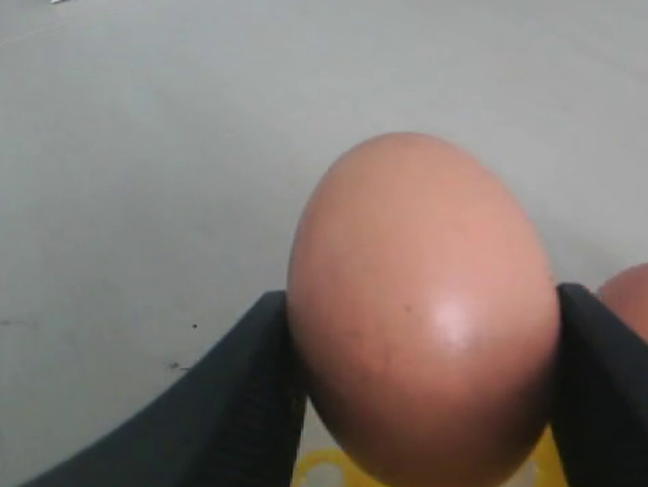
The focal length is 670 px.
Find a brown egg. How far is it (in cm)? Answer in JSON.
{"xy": [425, 320], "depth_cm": 9.0}
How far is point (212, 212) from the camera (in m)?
0.296
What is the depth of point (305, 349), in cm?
9.8
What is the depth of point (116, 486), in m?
0.064
